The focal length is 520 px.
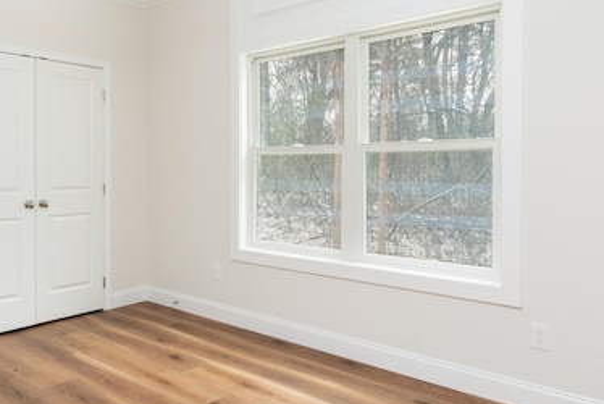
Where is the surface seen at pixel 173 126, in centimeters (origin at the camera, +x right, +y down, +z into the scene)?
(-114, -67, 443)

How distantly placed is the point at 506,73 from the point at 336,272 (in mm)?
1548

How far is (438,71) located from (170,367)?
242 cm

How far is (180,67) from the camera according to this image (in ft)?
14.3

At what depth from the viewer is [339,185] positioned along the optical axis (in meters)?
3.65

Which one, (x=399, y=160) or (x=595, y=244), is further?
(x=399, y=160)

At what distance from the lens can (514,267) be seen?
289 centimetres

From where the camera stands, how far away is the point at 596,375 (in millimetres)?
2726

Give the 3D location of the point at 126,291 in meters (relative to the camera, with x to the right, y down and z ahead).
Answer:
(-1.58, 0.81, 4.51)

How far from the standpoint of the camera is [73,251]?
160 inches

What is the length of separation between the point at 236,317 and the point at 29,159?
6.62 feet

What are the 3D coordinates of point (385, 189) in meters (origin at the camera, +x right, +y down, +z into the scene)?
(0.51, -0.08, 3.45)

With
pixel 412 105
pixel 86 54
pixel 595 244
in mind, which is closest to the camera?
pixel 595 244

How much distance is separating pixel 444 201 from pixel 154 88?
2.76 m

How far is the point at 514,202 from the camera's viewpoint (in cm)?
288

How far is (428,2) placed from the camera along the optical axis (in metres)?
3.06

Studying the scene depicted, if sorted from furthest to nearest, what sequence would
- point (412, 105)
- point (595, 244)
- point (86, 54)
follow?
point (86, 54)
point (412, 105)
point (595, 244)

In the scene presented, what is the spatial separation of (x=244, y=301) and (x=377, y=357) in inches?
44.6

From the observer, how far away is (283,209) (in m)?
3.94

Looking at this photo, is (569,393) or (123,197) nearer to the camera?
(569,393)

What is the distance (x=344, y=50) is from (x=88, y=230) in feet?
8.29

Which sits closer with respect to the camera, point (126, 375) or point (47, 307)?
point (126, 375)

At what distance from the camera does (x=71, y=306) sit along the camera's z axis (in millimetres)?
4074
